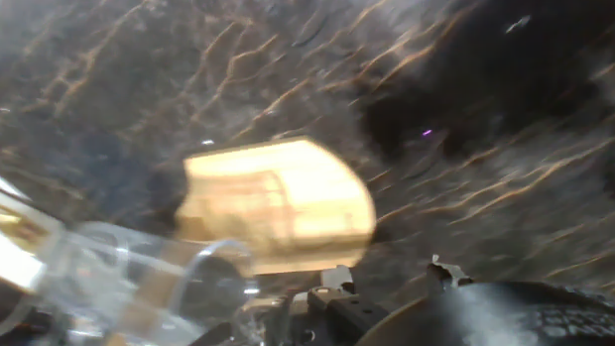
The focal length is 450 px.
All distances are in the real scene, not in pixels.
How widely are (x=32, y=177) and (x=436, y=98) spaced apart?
1.398 feet

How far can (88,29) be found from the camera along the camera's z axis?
37.4 centimetres

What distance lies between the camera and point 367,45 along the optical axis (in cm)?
33.3

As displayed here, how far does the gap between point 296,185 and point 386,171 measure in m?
0.08

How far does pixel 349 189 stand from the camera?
15.87 inches

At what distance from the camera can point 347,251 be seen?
0.44 metres

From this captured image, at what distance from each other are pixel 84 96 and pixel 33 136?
88 millimetres

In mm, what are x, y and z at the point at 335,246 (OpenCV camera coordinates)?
(28, 72, 441)

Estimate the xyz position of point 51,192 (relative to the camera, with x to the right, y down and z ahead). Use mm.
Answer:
(-281, 22, 496)

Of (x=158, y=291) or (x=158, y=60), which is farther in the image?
(x=158, y=60)

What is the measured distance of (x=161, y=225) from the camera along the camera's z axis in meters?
0.49

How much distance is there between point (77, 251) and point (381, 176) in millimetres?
250

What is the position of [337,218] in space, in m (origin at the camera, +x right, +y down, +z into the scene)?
(0.029, 0.043, 0.422)

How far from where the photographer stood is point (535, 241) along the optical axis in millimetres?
400

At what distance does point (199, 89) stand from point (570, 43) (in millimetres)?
282

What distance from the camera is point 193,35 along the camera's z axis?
357 mm

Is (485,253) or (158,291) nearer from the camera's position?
(158,291)

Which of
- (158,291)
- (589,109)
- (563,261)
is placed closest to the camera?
(158,291)

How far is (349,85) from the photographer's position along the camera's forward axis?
0.35 meters

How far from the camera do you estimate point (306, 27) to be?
33.5cm

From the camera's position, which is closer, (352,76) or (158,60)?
(352,76)

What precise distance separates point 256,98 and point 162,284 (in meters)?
0.17

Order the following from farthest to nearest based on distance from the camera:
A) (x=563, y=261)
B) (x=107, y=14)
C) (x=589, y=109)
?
(x=563, y=261) > (x=107, y=14) > (x=589, y=109)
